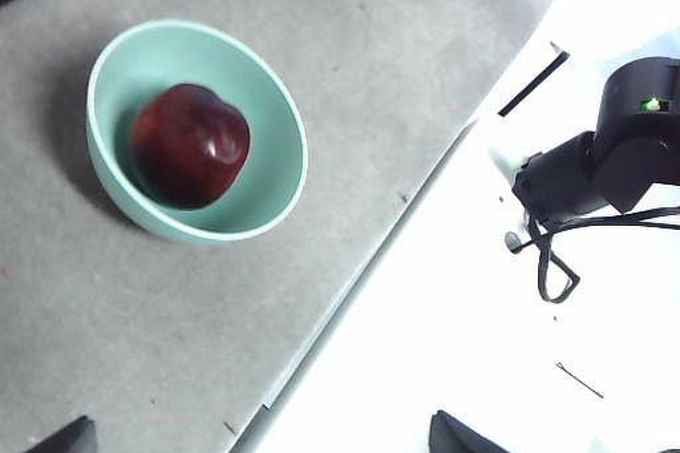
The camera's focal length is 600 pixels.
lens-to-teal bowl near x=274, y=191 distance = 34.0 cm
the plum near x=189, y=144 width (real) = 6.1 cm
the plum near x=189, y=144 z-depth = 29.8 cm
